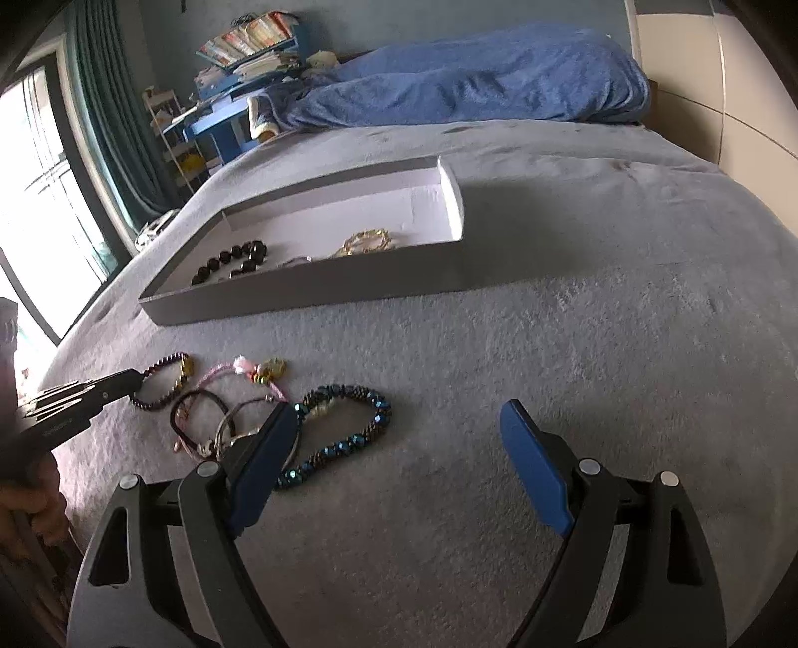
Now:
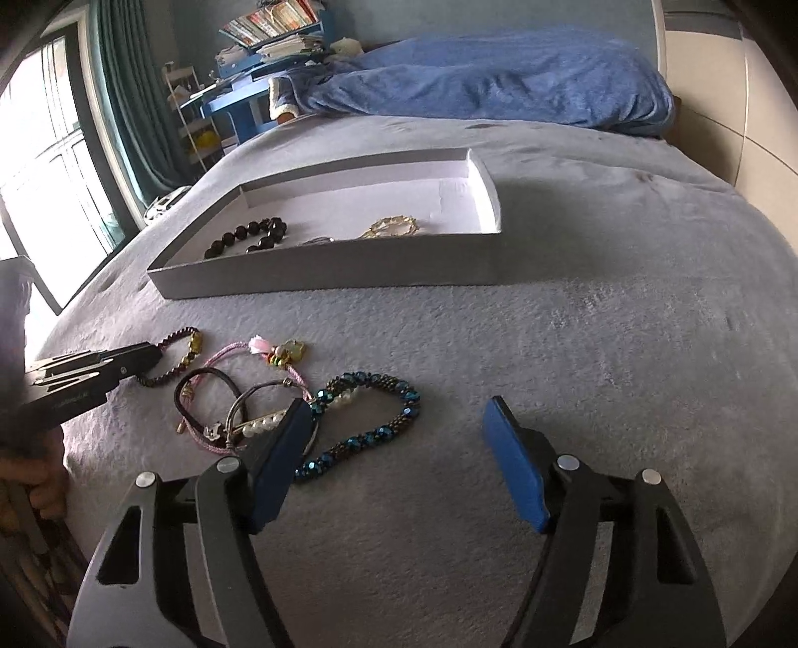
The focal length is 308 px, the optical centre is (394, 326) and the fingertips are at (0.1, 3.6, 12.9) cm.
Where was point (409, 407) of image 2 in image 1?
[379, 415]
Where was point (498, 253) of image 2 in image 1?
[467, 259]
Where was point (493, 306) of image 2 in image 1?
[461, 311]
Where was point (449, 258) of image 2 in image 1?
[415, 269]
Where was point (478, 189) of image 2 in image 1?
[449, 196]
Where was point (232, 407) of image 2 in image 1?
[221, 424]
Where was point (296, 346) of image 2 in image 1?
[277, 364]
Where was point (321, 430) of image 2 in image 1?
[301, 441]
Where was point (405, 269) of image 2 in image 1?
[377, 282]
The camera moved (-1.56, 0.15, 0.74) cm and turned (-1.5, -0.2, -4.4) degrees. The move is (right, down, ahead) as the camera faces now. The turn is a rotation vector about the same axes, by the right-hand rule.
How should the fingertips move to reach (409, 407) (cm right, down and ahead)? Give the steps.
Match in image 1: (379, 415)
Lens distortion: small
Corrected for the turn = (379, 415) rotated by (1.5, 0.2, 4.4) degrees = (374, 405)
Disparity in x = 374 − 409 = -35 px
Pixels from centre = 374 − 394 = -20 px
Depth = (focal length × move right − pixels from centre × move ahead) / disparity = (308 × (-1.56) − (-20) × 0.74) / (-35) = (-480.48 − (-14.8)) / (-35) = -465.68 / (-35) = 13.3 cm
Right of the camera = (x − centre x) × depth / focal length = (409 − 394) × 13.3 / 308 = 0.6 cm
Down from the camera = (y − centre y) × depth / focal length = (407 − 326) × 13.3 / 308 = 3.5 cm
From the fingertips = (right, down, depth) − fingertips = (0.6, 3.5, 13.3) − (0.1, 3.6, 12.9) = (0.5, -0.1, 0.4) cm
Is that point where the fingertips would close? yes
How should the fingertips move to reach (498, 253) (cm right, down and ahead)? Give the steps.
Match in image 1: (467, 259)
Lens distortion: too large to triangulate
Depth by eye ≈ 16.4 cm
Right of the camera ≈ 5.9 cm
Down from the camera ≈ -4.1 cm
From the fingertips = (right, down, depth) − fingertips = (5.9, -4.1, 16.4) − (0.1, 3.6, 12.9) = (5.8, -7.7, 3.5) cm
Is that point where the fingertips would close? no
